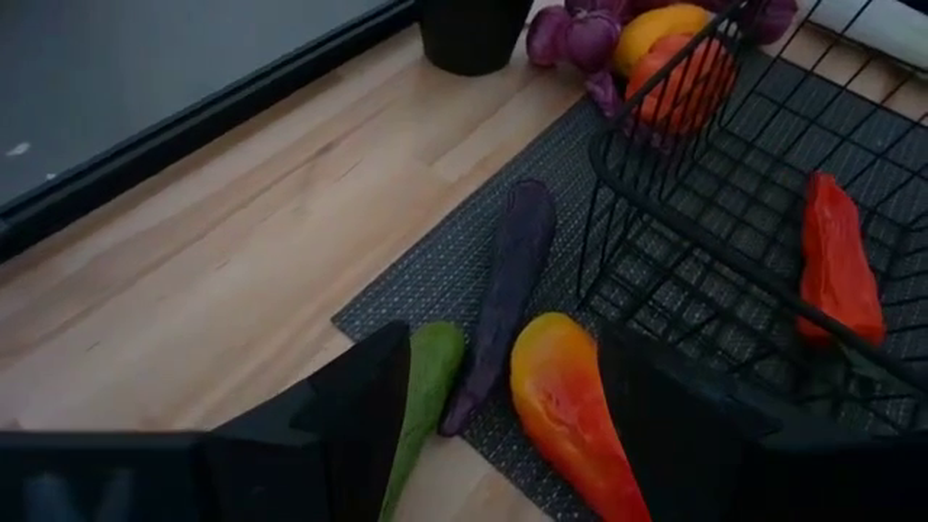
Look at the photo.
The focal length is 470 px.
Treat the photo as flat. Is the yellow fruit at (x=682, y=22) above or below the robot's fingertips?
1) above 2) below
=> 1
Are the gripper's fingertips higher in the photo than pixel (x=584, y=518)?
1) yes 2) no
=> 1
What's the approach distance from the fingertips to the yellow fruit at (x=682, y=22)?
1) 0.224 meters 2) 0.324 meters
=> 2
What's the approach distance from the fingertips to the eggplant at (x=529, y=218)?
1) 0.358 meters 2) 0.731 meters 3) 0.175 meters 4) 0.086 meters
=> 3
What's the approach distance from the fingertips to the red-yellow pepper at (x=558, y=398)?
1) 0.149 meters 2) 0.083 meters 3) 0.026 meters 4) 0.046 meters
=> 2
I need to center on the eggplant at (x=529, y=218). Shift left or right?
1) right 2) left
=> 1
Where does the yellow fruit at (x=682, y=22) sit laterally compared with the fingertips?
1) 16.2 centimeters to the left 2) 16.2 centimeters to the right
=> 2
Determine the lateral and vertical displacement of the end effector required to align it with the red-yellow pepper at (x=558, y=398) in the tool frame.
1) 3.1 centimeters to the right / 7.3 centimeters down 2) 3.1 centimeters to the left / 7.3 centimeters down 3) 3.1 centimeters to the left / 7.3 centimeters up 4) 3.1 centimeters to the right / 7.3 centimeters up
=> 1
